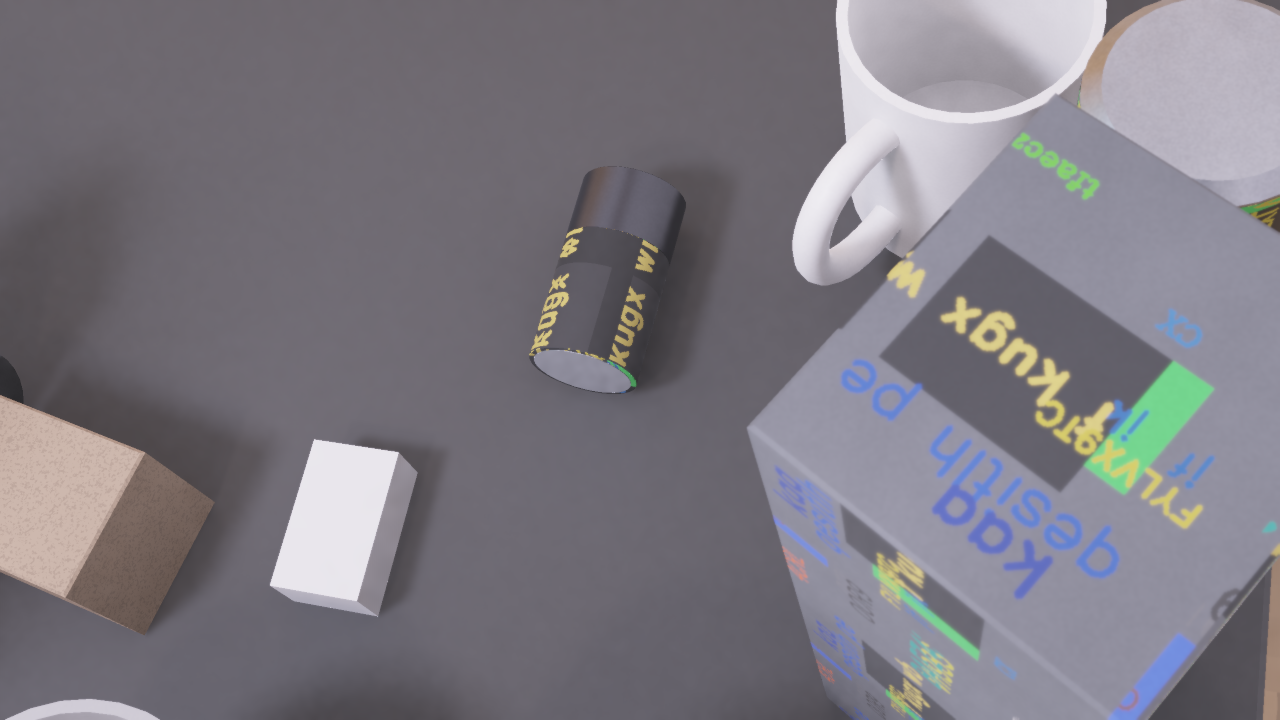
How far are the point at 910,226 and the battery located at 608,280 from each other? 8.9 cm.
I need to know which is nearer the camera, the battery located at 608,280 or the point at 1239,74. The point at 1239,74.
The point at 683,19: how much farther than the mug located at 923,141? 11.7 cm.
